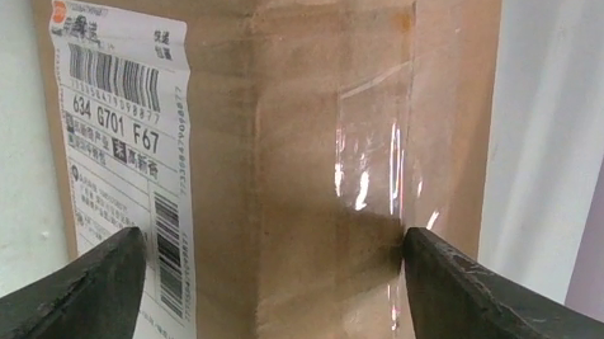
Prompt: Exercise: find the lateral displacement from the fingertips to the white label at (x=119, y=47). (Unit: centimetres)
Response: Left: 3.7 cm.

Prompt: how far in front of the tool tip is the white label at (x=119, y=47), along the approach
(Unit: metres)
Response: 0.026 m.

